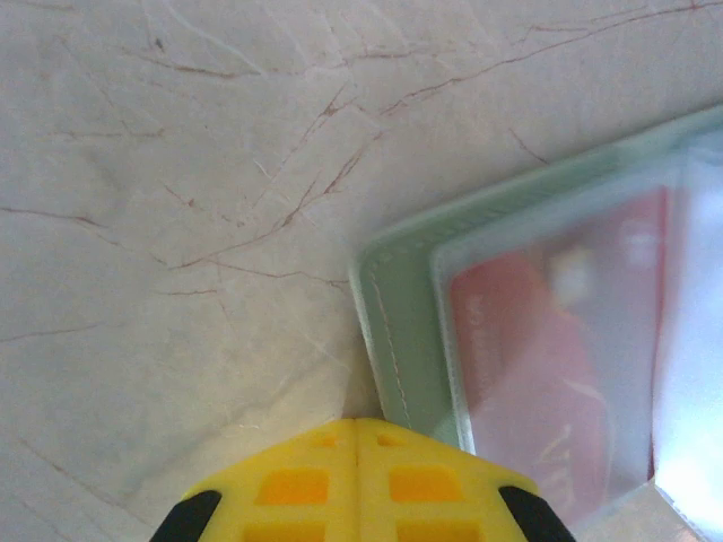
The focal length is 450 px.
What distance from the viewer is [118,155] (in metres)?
0.062

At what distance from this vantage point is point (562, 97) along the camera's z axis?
0.083m

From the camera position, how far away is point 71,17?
0.180 ft

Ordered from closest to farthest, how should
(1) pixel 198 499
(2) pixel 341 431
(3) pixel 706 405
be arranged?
(1) pixel 198 499
(2) pixel 341 431
(3) pixel 706 405

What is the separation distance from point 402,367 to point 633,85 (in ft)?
0.237

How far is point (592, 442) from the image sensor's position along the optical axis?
110mm

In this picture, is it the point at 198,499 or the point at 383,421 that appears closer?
the point at 198,499

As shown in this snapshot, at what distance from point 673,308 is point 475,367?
0.054m

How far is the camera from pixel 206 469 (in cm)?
8.4

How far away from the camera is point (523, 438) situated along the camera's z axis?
0.101m

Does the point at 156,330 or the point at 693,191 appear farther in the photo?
the point at 693,191

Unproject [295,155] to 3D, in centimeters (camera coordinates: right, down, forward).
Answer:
(-0.9, -1.8, 7.0)

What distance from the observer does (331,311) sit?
0.081 meters

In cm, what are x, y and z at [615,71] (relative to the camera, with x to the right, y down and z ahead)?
(5.0, -3.9, 8.5)

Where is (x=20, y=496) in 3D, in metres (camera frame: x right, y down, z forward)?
(-0.056, 0.037, 0.073)

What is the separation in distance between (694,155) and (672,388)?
0.194 feet

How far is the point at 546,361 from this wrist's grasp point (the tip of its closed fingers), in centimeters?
4.4

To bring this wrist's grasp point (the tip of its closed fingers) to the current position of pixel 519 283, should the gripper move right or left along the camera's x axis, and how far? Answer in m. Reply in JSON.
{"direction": "right", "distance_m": 0.032}

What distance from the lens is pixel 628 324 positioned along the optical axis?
10.2 cm

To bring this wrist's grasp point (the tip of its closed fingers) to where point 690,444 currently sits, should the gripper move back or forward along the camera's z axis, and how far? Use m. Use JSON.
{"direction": "forward", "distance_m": 0.026}

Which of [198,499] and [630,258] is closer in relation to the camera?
[198,499]

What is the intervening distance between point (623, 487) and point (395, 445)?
88 mm

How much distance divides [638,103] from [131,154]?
95 mm

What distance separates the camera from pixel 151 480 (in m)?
0.081

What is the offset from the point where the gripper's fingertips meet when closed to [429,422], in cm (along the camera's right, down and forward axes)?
(1.5, -0.3, 0.1)

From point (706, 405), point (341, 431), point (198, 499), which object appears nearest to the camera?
point (198, 499)

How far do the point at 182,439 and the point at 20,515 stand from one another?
28 millimetres
